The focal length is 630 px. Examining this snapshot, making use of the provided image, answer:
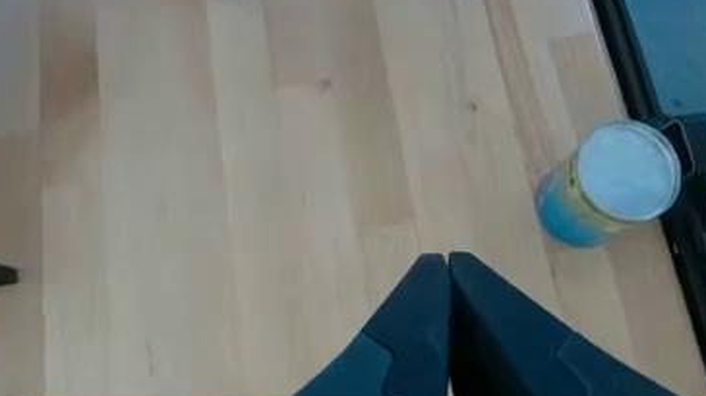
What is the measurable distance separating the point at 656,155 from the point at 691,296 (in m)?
0.139

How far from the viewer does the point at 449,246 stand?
477mm

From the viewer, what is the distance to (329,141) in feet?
1.641

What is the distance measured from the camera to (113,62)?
0.522 m

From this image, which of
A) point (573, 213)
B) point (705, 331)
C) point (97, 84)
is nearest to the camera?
point (573, 213)

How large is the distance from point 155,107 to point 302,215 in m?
0.151

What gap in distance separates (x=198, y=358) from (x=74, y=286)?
108 millimetres

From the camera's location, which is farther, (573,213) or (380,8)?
(380,8)

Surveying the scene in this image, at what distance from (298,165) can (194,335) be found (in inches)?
5.85

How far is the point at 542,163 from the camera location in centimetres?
49.3

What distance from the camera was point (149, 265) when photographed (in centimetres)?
47.8

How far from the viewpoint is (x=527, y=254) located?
47.4 centimetres

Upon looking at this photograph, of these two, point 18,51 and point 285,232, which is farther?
point 18,51

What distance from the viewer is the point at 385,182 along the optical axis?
0.491 m

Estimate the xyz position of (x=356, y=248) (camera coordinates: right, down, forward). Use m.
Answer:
(0.004, 0.038, 0.478)

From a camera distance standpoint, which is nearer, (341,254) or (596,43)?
(341,254)

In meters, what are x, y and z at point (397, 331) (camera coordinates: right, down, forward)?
(0.005, 0.016, 0.075)

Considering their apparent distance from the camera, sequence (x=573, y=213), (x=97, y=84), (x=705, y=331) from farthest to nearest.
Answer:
(x=97, y=84), (x=705, y=331), (x=573, y=213)

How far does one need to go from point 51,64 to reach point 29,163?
3.37 inches

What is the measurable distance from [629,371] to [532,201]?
1.427 ft

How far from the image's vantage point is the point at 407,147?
49.8 centimetres

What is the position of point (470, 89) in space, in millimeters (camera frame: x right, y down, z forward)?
(98, -90, 510)

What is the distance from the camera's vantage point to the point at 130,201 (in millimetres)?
491
